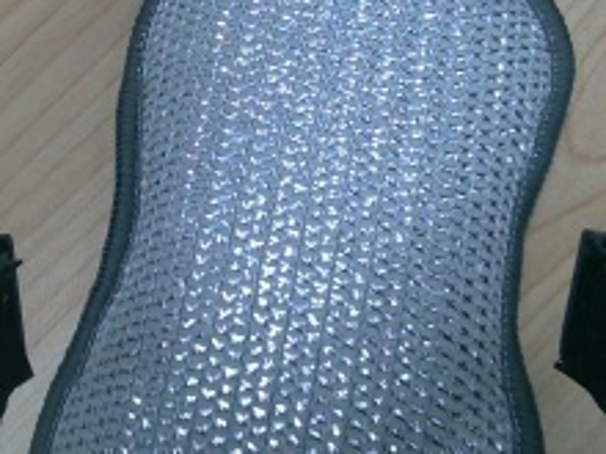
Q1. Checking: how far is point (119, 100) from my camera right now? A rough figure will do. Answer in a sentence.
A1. The photo places point (119, 100) at a depth of 141 millimetres.

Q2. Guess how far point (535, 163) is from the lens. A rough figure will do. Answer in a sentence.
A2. In camera coordinates, point (535, 163) has a depth of 136 millimetres.

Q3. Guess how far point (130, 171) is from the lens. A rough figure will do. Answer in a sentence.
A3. From the lens, point (130, 171) is about 132 millimetres away.

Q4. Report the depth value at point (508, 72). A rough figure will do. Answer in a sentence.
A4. The camera depth at point (508, 72) is 138 millimetres.

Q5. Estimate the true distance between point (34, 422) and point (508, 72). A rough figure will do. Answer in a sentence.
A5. The actual distance between point (34, 422) and point (508, 72) is close to 132 millimetres.

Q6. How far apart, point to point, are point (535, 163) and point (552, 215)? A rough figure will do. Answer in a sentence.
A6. The actual distance between point (535, 163) and point (552, 215) is close to 13 millimetres.

